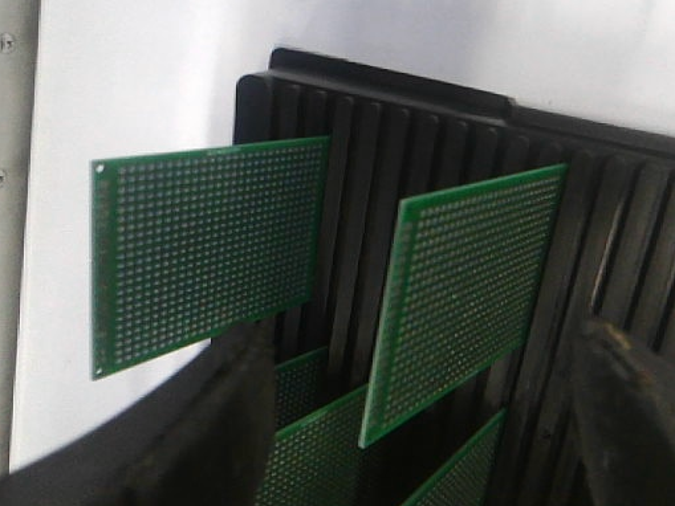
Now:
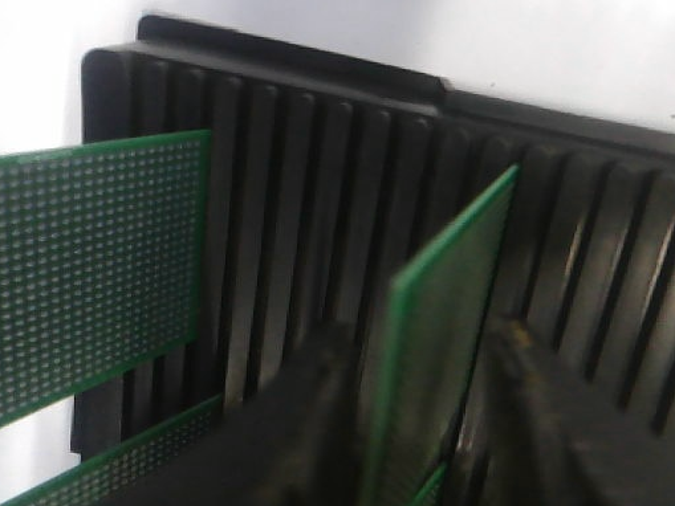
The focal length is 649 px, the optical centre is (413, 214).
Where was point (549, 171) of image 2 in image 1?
[593, 169]
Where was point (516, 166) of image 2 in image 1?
[565, 164]
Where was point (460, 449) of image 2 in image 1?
[518, 397]
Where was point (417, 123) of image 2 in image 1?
[488, 132]
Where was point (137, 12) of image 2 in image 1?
[270, 45]
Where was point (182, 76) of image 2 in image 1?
[311, 95]
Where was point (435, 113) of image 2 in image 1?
[503, 124]
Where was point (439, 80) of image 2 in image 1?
[507, 98]
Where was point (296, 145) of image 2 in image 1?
[394, 148]
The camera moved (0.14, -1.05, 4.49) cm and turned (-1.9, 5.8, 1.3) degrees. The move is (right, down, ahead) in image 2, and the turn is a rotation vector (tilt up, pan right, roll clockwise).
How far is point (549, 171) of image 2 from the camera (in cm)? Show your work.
In image 1: (593, 169)
Lens distortion: small
Corrected for the turn = (593, 169) rotated by (1.9, -5.8, -1.3) degrees = (523, 145)
Parallax in x = 523 - 549 = -26 px
Pixels from centre = 523 - 413 = 110 px
Depth = (focal length * move right - pixels from centre * move ahead) / parallax = (649 * 0.14 - 110 * 4.49) / (-26) = (90.86 - 493.9) / (-26) = -403.04 / (-26) = 15.5 cm
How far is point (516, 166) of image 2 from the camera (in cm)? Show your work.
In image 1: (565, 164)
Lens distortion: small
Corrected for the turn = (565, 164) rotated by (1.9, -5.8, -1.3) degrees = (496, 141)
Parallax in y = 141 - 166 = -25 px
Pixels from centre = 141 - 214 = -73 px
Depth = (focal length * move down - pixels from centre * move ahead) / parallax = (649 * (-1.05) - (-73) * 4.49) / (-25) = (-681.45 - (-327.77)) / (-25) = -353.68 / (-25) = 14.1 cm
